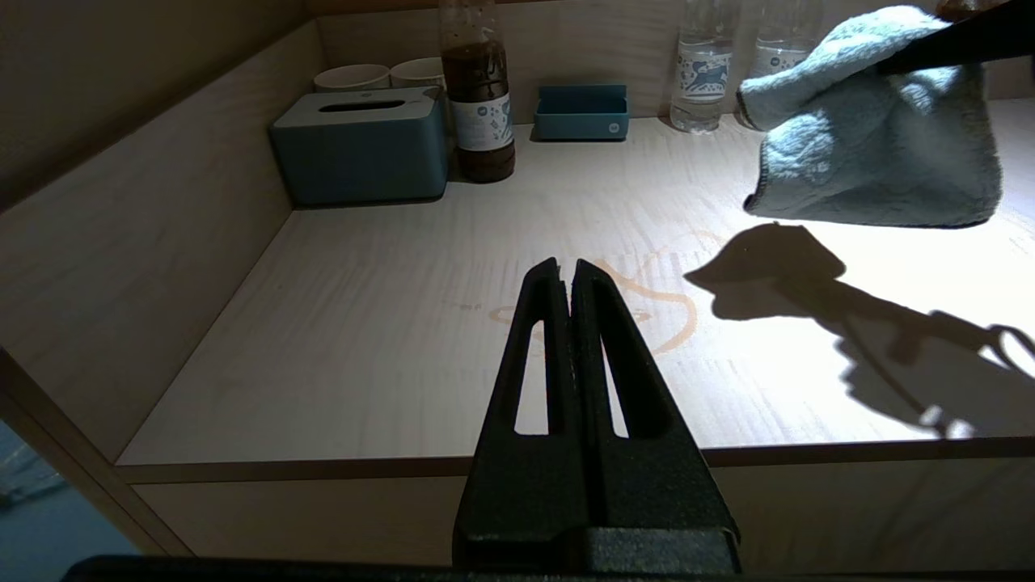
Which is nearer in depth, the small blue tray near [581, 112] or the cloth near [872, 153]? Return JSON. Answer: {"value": "cloth"}
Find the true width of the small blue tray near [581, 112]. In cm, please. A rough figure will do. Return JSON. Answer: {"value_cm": 7}
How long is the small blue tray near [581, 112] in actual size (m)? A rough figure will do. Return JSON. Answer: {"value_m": 0.12}
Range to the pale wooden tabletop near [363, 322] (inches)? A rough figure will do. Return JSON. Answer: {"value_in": 16}
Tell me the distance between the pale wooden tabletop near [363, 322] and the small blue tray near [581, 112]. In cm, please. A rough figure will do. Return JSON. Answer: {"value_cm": 42}
